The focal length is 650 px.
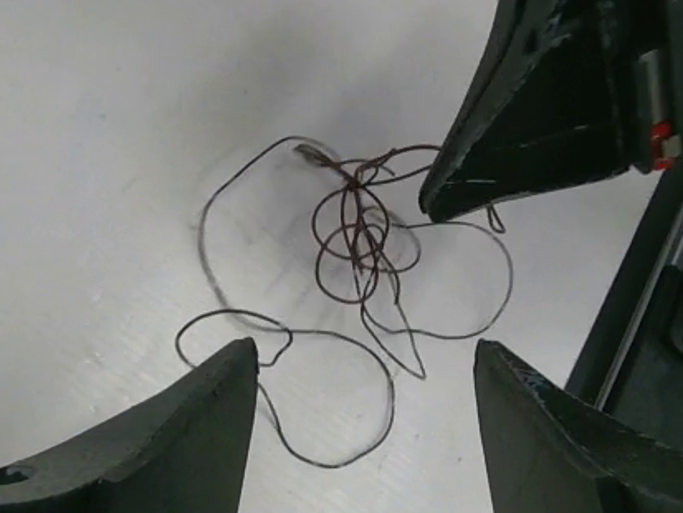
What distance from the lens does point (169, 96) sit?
34.2 cm

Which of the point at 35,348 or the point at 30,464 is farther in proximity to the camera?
the point at 35,348

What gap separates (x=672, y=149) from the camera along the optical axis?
0.23m

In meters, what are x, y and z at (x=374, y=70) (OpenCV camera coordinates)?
(0.020, -0.113, 0.400)

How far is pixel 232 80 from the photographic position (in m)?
0.36

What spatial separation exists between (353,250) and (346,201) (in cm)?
2.9

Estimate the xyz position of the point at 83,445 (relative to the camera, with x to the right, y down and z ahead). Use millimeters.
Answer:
(-34, 25, 87)

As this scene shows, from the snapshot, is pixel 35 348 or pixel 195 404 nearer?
pixel 195 404

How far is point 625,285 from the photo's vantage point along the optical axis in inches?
17.27

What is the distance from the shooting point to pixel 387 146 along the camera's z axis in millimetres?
388

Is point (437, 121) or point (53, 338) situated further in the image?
point (437, 121)

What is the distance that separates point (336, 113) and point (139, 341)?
17.1 centimetres

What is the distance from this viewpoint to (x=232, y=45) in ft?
1.20

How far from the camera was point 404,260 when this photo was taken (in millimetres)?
371

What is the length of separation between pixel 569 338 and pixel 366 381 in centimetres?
14.7

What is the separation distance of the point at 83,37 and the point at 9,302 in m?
0.14

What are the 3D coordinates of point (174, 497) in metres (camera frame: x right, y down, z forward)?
(-0.023, 0.033, 0.088)

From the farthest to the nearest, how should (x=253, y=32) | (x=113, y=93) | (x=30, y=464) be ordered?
1. (x=253, y=32)
2. (x=113, y=93)
3. (x=30, y=464)

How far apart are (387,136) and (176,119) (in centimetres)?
12.4

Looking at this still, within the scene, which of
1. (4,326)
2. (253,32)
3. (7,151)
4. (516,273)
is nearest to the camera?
(4,326)

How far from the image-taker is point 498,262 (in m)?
0.40

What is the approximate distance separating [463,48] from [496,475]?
14.45 inches

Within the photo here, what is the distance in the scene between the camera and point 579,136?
248mm
